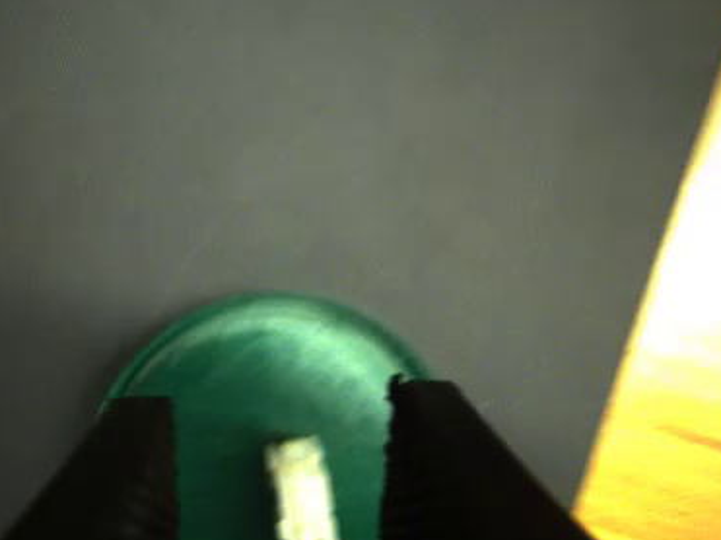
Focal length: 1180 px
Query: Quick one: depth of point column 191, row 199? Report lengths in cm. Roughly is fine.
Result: Approximately 20 cm.
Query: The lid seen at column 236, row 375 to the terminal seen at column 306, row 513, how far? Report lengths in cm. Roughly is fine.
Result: My estimate is 3 cm.
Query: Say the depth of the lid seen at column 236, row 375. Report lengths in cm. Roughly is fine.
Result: Maybe 20 cm.
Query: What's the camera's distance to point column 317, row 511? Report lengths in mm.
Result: About 184 mm.
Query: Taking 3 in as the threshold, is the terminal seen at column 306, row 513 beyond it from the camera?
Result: Yes.
